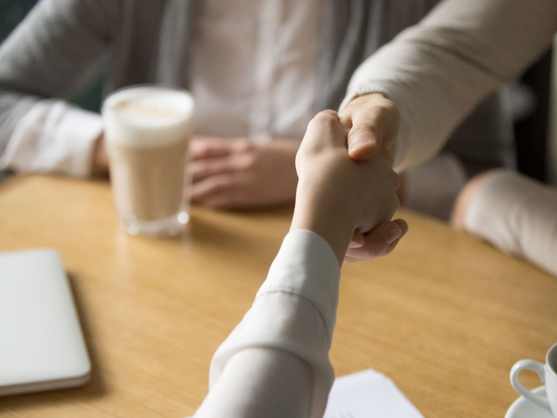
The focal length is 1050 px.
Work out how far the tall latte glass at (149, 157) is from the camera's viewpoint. Looks like 39.3 inches.
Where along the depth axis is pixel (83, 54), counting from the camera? Looks like 52.0 inches.
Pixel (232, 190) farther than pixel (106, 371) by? Depth difference is 10.7 inches.
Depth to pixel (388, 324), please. About 34.6 inches.
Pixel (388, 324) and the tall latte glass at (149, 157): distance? Just about 11.6 inches.
